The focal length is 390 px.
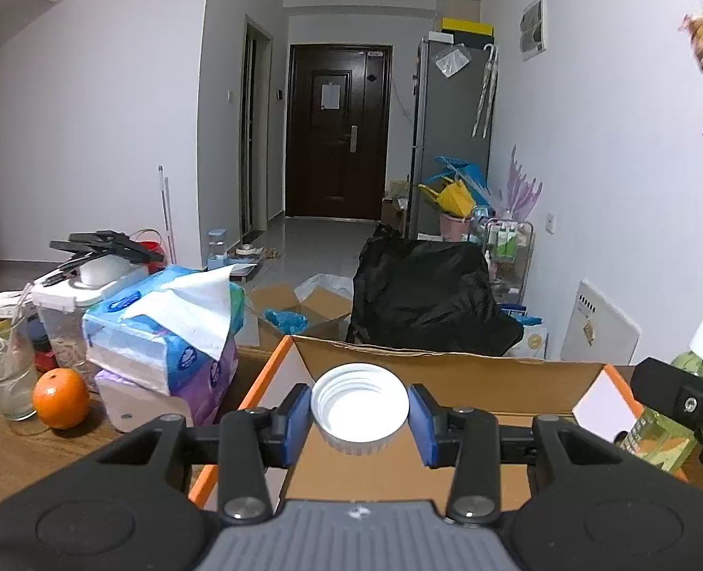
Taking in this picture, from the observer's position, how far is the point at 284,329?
1.632 m

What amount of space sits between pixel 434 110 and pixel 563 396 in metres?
2.609

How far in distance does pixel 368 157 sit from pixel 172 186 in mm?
2538

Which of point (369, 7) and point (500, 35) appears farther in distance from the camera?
point (369, 7)

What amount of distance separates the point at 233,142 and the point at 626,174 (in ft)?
9.193

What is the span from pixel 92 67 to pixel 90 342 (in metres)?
2.944

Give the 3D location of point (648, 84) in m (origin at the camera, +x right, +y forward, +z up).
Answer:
(0.858, 0.781, 0.599)

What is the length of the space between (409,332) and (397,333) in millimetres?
60

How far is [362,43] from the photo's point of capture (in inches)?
151.13

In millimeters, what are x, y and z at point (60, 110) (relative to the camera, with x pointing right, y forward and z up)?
(-2251, 2171, 1362)

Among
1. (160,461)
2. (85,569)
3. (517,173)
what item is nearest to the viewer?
(85,569)

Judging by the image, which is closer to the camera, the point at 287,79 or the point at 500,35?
the point at 500,35

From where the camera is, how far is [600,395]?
319 mm

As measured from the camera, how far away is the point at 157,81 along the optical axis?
83.59 inches

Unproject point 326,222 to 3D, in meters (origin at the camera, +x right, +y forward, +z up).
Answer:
(-0.282, 4.445, 0.722)

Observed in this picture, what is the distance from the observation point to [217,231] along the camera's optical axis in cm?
265.5

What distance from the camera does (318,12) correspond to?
369.3 cm

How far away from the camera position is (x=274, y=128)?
397.6 centimetres

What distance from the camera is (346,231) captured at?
4069 millimetres

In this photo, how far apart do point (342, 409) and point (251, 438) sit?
0.058 m

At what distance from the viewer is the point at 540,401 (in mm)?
354

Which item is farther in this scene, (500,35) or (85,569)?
(500,35)

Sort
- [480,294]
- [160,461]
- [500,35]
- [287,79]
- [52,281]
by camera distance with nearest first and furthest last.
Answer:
[160,461] < [52,281] < [480,294] < [500,35] < [287,79]
